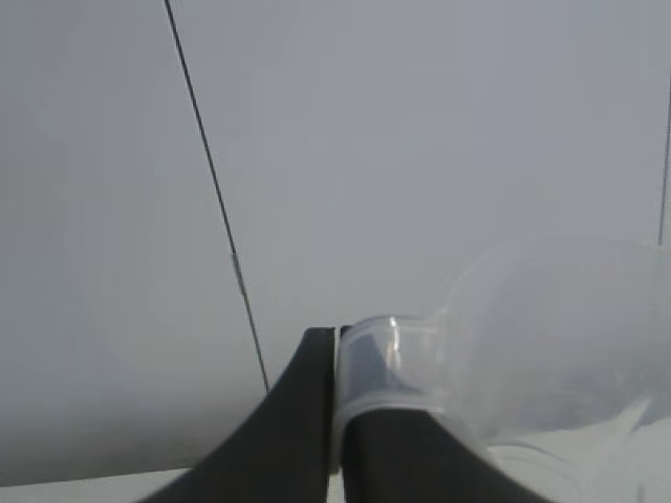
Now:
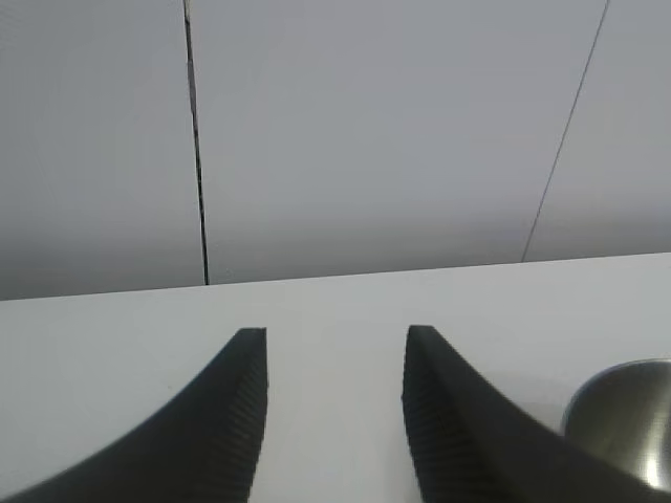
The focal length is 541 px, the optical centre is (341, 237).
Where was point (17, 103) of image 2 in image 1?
[93, 318]
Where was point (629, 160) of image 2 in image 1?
out of view
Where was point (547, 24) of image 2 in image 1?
[590, 161]
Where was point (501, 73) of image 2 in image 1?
[550, 218]
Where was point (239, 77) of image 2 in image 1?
[273, 267]
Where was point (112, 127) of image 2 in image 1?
[171, 326]
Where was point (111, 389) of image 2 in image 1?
out of view
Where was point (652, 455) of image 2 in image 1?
out of view
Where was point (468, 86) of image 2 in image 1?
[513, 237]
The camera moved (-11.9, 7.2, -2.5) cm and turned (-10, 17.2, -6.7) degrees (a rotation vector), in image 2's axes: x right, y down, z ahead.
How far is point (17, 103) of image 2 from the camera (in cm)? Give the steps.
Match in image 1: (93, 318)
Lens distortion: small
Corrected for the turn = (93, 318) rotated by (10, -17.2, 6.7) degrees = (-144, 183)
Shift in x = -144 - 17 = -161 px
Pixels from centre = -144 - 341 = -485 px
Depth = (focal length * move right - pixels from centre * move ahead) / shift = (541 * (-11.9) - (-485) * (-2.5)) / (-161) = (-6437.9 - 1212.5) / (-161) = -7650.4 / (-161) = 47.5 cm
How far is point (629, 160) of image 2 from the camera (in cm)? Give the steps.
Match in image 1: out of view, so can't triangulate
Depth by eye: about 64.9 cm
